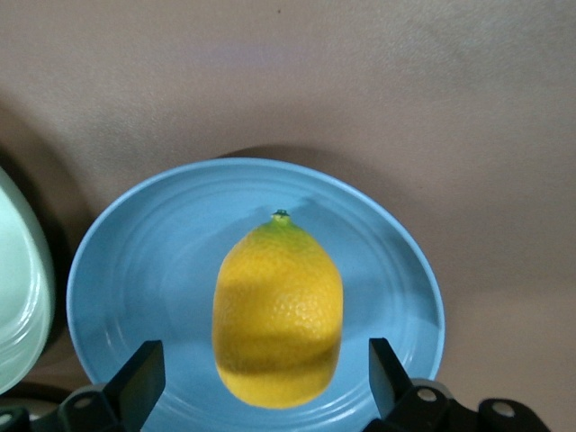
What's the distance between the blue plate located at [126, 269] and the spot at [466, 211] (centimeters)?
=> 18.0cm.
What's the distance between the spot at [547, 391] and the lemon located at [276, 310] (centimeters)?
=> 19.0cm.
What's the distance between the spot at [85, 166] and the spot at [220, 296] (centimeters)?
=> 10.1cm.
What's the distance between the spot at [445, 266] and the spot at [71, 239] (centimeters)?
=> 20.9cm.
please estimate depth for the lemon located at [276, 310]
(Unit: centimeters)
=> 14.0cm.
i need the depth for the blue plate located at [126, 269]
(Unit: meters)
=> 0.185m.
